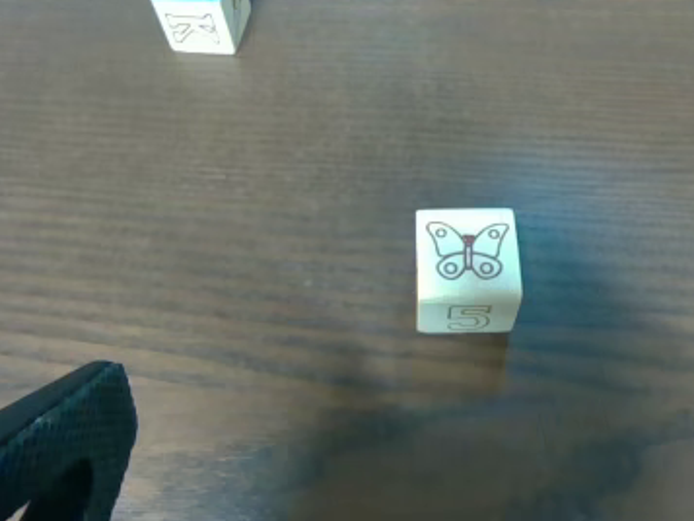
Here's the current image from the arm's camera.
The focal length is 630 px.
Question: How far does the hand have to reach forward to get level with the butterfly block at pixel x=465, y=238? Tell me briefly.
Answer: 88mm more.

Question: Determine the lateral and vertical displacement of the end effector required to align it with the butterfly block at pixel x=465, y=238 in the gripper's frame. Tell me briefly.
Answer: Go 15mm right and 26mm down.

